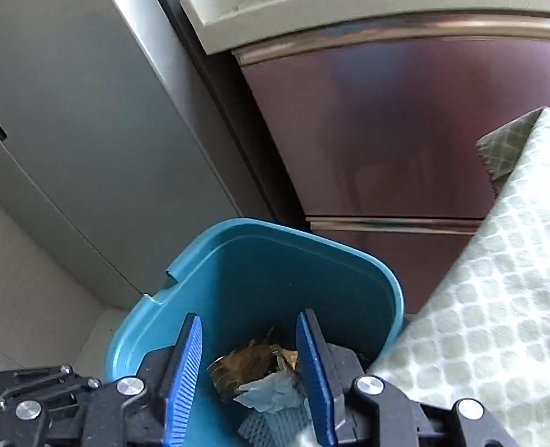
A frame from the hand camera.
What distance separates the grey fridge seen at x=21, y=75 from the camera?
Answer:
roughly 41 cm
Depth reading at the maroon cabinet seen at x=440, y=120?
Answer:
roughly 39 cm
Is point x=80, y=362 more than 70 cm from where the picture was taken?
Answer:
yes
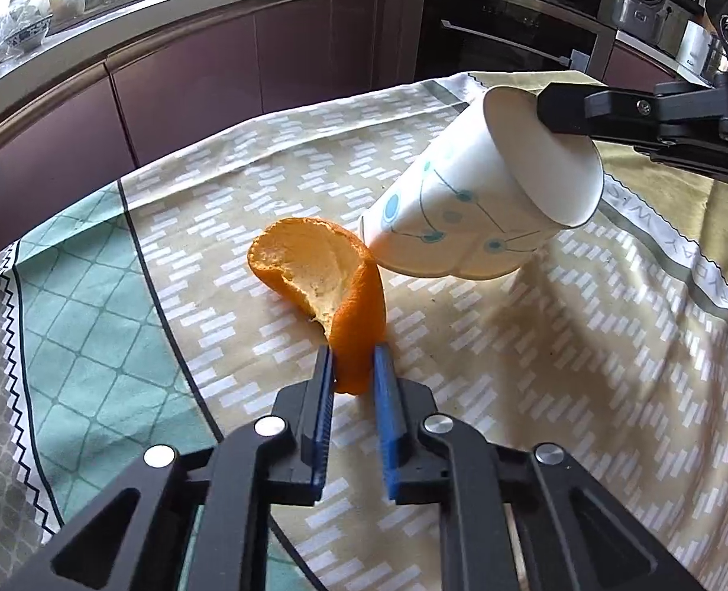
What distance separates the cup seen at x=466, y=212 from the camera?
Answer:
roughly 11 cm
Depth reading at point x=346, y=321?
Answer:
roughly 11 cm
Is the curled orange peel seen at x=324, y=283 more than 27 cm from where the picture was taken?
Answer:
no
